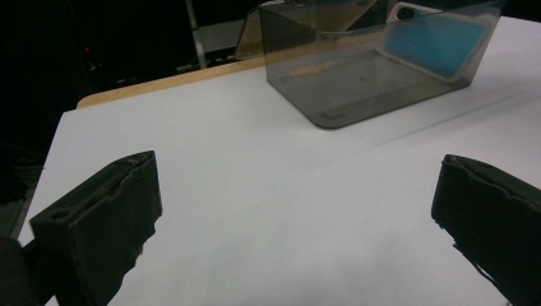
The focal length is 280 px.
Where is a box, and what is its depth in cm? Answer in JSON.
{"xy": [365, 56], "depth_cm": 25.2}
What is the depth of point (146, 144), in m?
0.296
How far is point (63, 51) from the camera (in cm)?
119.2
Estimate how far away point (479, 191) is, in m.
0.072
